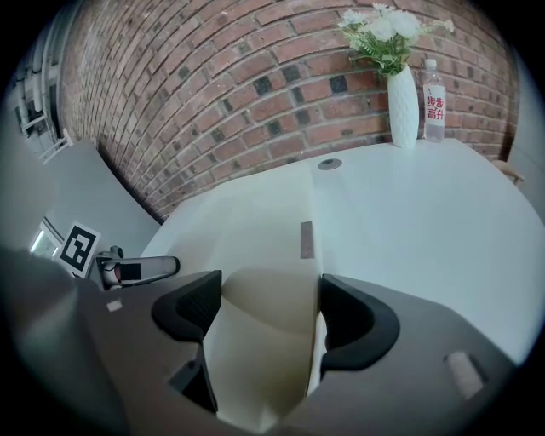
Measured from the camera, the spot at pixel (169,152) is 41 centimetres away.
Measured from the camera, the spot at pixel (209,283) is 7 centimetres away.
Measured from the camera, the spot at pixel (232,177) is 47 centimetres away.
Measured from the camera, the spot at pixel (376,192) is 18 centimetres away.
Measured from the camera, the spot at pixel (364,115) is 25 centimetres away.
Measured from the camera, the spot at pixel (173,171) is 49 centimetres away.
